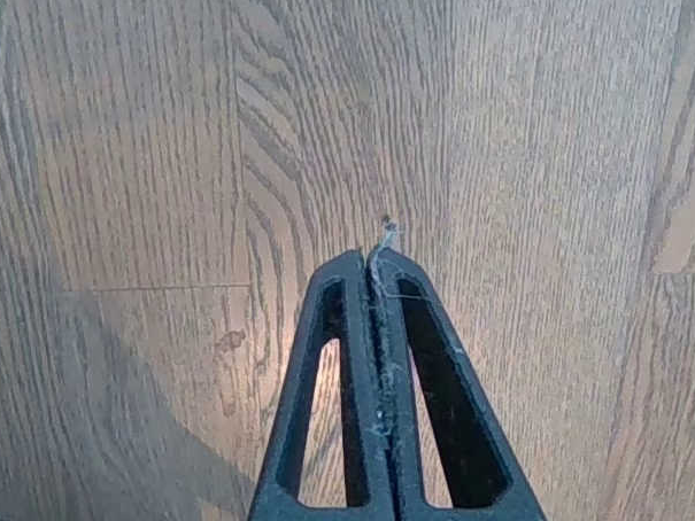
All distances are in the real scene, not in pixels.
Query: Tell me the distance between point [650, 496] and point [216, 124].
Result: approx 39.8cm
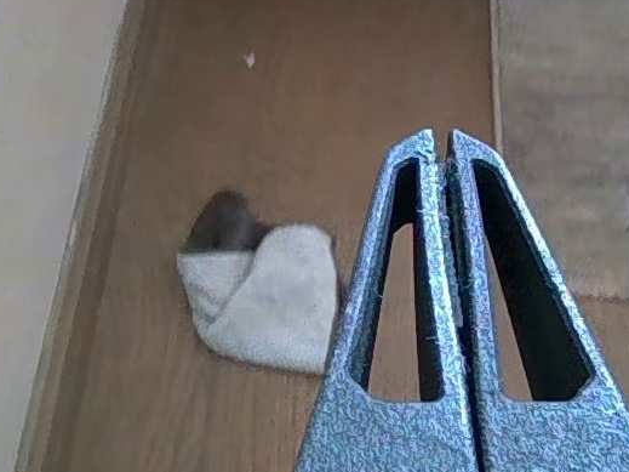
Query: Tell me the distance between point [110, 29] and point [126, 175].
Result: approx 14.9cm
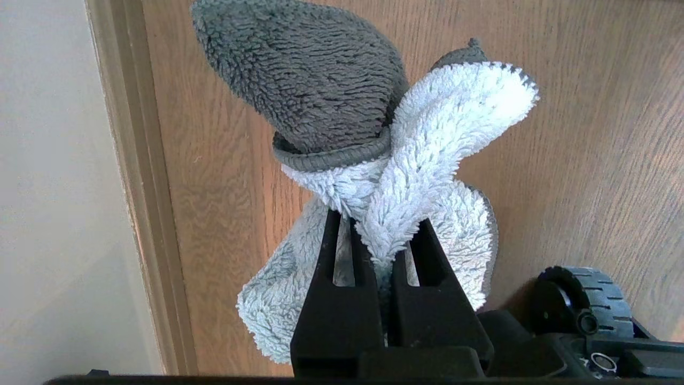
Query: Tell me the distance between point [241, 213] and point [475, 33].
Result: approx 38.5cm
